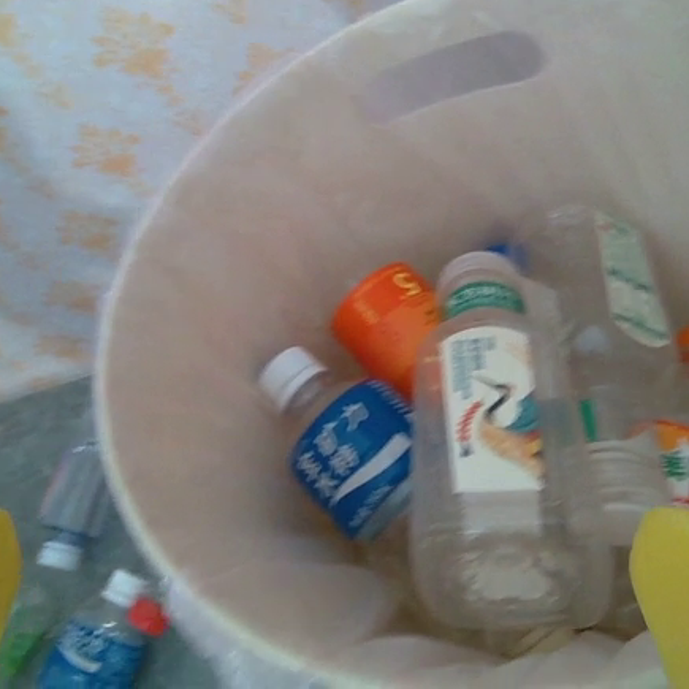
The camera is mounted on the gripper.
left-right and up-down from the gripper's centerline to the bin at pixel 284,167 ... left: 1.9 cm, up: 0.0 cm
